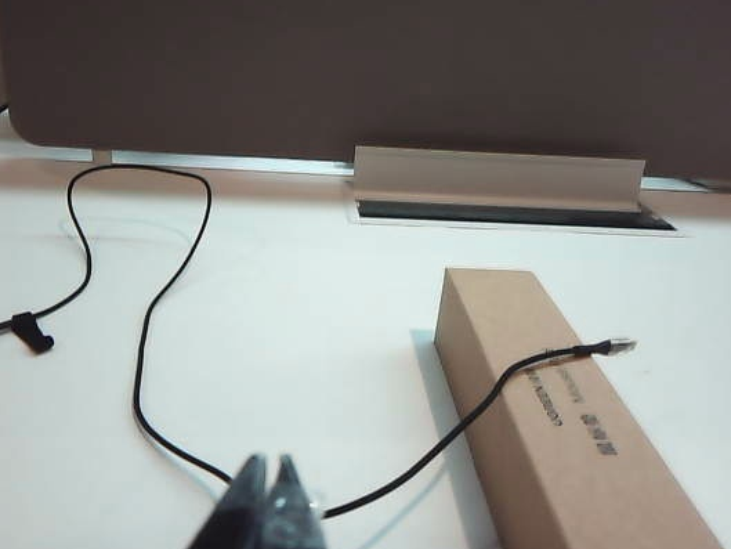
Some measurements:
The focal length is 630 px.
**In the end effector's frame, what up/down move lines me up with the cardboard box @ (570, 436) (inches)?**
6.2 in down

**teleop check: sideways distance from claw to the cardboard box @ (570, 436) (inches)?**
4.8 in right

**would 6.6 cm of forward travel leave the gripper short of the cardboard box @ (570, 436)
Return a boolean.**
True

